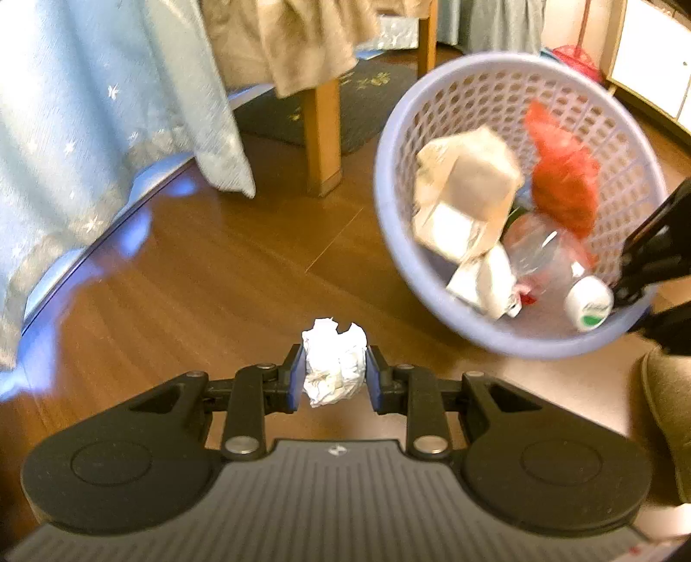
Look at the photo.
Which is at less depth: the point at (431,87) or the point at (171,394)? The nearer one is the point at (171,394).
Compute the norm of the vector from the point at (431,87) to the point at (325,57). I get 0.102 m.
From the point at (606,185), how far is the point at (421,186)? Roughly 0.179 m in a straight line.
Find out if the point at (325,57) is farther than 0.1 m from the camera Yes.
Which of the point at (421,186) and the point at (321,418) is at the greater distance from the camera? the point at (321,418)
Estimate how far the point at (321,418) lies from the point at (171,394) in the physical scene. Around 0.250 m, point to point.
